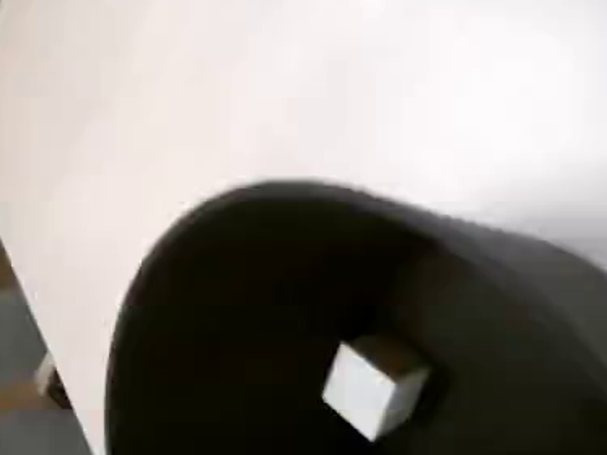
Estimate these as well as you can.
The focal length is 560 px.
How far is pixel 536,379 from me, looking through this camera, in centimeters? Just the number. 15.9
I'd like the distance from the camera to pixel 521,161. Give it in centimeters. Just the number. 16.7
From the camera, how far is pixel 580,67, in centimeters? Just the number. 15.7
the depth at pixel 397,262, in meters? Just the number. 0.178
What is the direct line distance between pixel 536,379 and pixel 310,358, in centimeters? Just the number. 6.4
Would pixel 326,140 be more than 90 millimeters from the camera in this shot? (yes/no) Yes.
